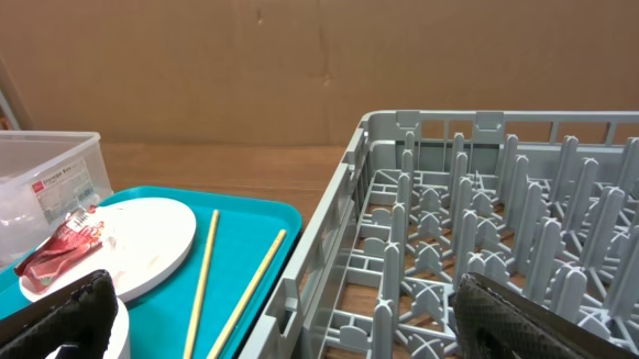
Check: the rack located at x=485, y=237 lies to the left of the end effector? (Y/N)

N

The chopsticks located at x=199, y=282 sits on which side of the fingers, left or right?

Left

Please tell me the depth of the chopsticks located at x=199, y=282 as seen from the camera. Answer in millimeters.

About 353 mm

